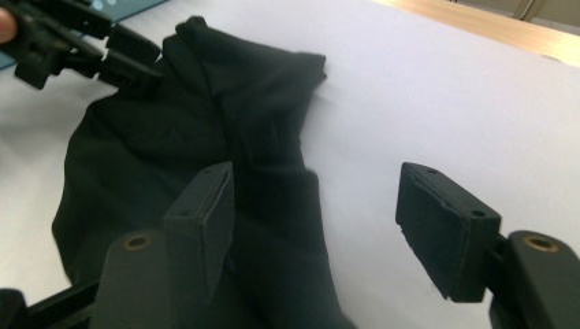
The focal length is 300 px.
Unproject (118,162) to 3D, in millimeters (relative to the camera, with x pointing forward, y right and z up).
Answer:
(191, -110, 2)

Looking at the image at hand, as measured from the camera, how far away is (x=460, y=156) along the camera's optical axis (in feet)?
0.638

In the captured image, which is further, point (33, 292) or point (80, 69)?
point (80, 69)

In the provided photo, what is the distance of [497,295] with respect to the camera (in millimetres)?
64

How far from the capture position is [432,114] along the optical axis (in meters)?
0.219

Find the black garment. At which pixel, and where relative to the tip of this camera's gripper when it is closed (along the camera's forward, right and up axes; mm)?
(207,124), offset (99, -67, 37)

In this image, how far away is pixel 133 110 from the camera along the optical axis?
0.219m

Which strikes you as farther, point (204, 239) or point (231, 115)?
point (231, 115)

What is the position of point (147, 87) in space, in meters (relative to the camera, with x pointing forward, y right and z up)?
(0.221, -0.106, 0.058)

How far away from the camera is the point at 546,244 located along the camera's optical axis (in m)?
0.063

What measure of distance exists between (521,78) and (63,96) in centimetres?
38.3

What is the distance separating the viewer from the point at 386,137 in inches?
8.18

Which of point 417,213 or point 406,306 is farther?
point 406,306

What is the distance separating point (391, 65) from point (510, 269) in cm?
23.0

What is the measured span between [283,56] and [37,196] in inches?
7.86

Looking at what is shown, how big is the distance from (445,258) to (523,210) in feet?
0.446

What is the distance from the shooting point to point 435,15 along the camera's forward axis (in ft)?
1.152

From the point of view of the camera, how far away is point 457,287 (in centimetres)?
6.9
